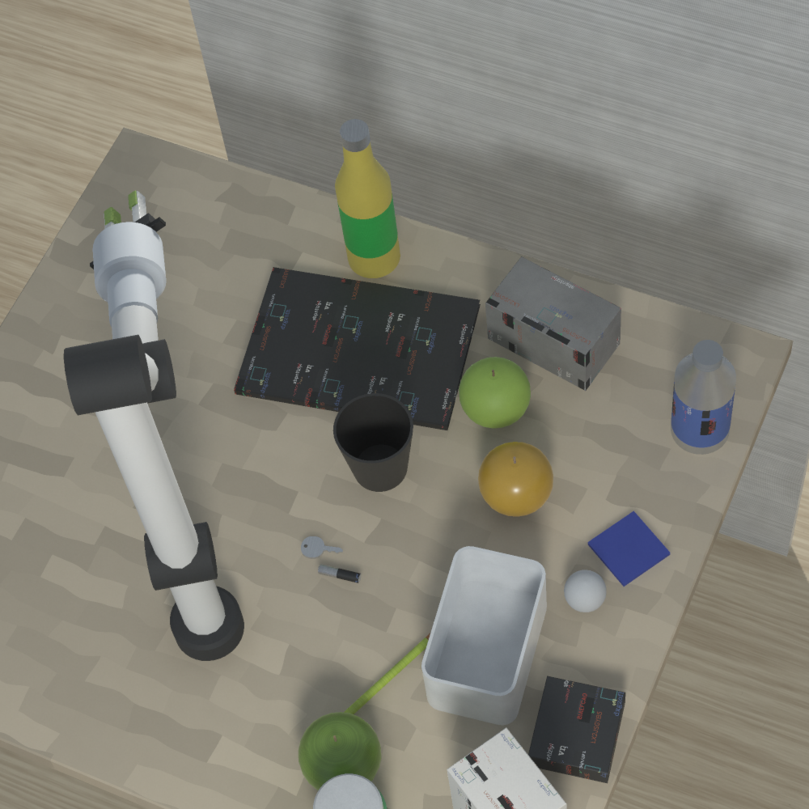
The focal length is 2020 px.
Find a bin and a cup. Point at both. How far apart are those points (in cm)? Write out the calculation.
Bin: at (484, 635), depth: about 204.3 cm
Cup: at (375, 439), depth: about 215.5 cm
Gap in the image plane: about 22.6 cm
Depth gap = 215.5 - 204.3 = 11.2 cm
Straight-line distance = sqrt(gap in the image plane^2 + depth gap^2) = sqrt(22.6^2 + 11.2^2) = 25.2 cm
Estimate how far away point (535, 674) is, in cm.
202.1
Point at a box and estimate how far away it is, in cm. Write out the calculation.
Location: (577, 729)
Edge pixels: (566, 773), (586, 684)
Size in the image = sqrt((586 - 566)^2 + (773 - 684)^2) = 91 px
Real size: about 9.0 cm
Depth = focal length * real size / size in the image = 2020 * 9.0 / 91 = 199.8 cm
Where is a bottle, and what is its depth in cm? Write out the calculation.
Location: (366, 205)
Edge pixels: (338, 202), (391, 194)
Size in the image = sqrt((391 - 338)^2 + (202 - 194)^2) = 54 px
Real size: about 5.8 cm
Depth = focal length * real size / size in the image = 2020 * 5.8 / 54 = 217.0 cm
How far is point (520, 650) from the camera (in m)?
2.031
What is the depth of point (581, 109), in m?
2.343
